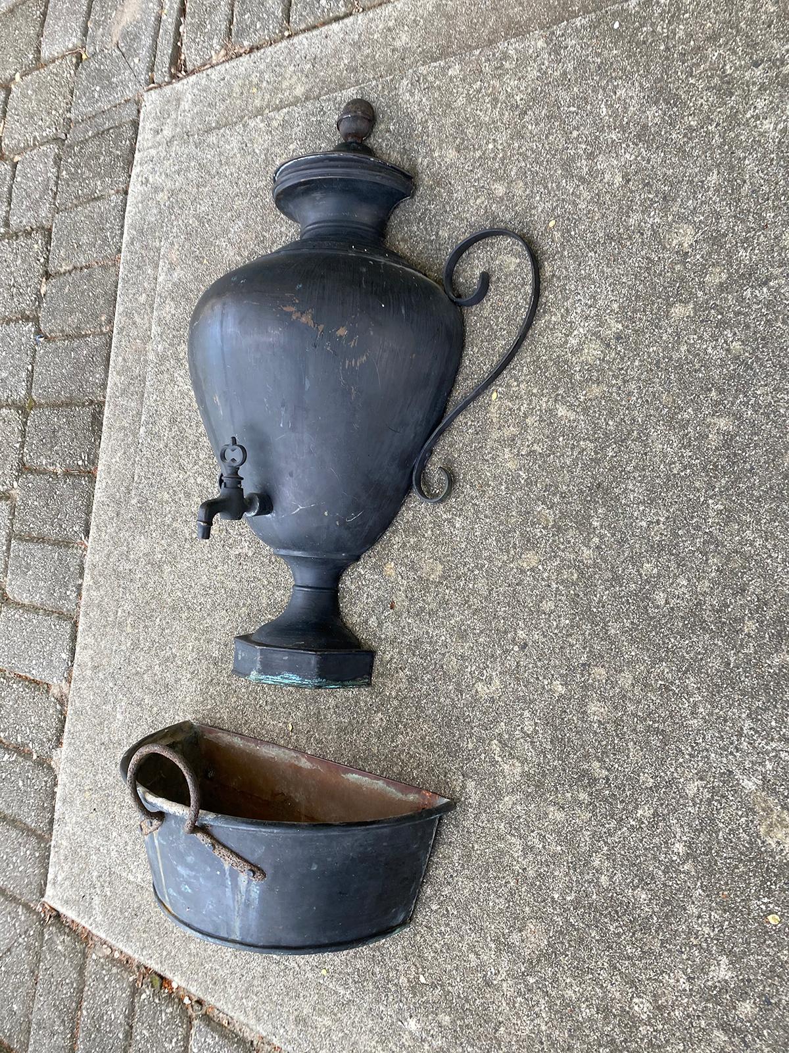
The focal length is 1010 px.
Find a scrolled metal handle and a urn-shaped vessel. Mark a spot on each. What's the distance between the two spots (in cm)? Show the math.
Scrolled metal handle: pixel (496, 368), depth ≈ 112.3 cm
Urn-shaped vessel: pixel (323, 395), depth ≈ 106.4 cm
Difference across the image ≈ 19.2 cm
Depth difference = 112.3 − 106.4 = 5.9 cm
Straight-line distance = √(difference across the image² + depth difference²) = √(19.2² + 5.9²) = 20.1 cm
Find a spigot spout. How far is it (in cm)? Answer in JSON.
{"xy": [231, 494], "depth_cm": 108.1}
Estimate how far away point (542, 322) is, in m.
1.115
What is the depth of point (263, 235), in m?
1.339
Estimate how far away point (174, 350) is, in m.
1.427
